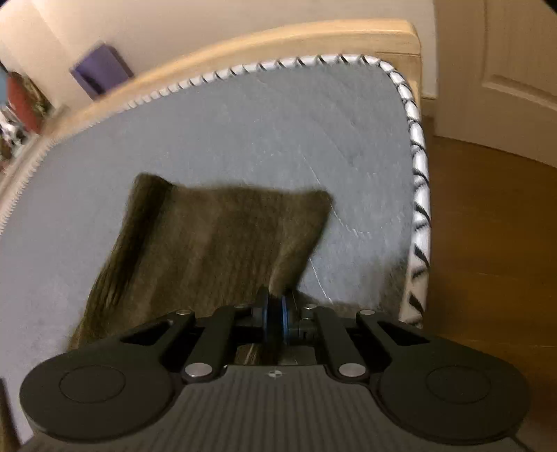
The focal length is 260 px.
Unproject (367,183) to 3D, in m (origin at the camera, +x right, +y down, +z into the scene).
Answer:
(0.063, -0.035, 0.171)

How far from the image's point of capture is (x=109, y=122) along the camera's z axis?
487mm

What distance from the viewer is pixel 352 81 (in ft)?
0.774

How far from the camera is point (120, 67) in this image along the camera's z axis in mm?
781

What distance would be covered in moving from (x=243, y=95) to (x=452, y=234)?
58.9 cm

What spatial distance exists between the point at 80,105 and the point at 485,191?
1749mm

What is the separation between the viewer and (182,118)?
0.322 m

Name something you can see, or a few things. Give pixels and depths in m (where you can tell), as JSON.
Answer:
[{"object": "white door", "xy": [504, 52]}, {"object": "mattress", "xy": [243, 132], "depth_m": 0.249}]

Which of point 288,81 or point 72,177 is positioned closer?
point 288,81

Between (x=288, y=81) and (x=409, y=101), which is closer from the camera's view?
(x=409, y=101)

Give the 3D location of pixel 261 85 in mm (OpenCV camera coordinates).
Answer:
(-19, -186, 291)

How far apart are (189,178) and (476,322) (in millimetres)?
638

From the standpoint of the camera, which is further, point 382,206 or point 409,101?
point 409,101

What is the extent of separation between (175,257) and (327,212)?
0.357 feet

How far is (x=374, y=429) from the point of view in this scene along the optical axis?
0.124 feet

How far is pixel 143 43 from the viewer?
0.710 meters

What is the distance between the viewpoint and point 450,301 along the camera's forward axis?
0.493 meters

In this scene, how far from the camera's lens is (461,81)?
0.482m
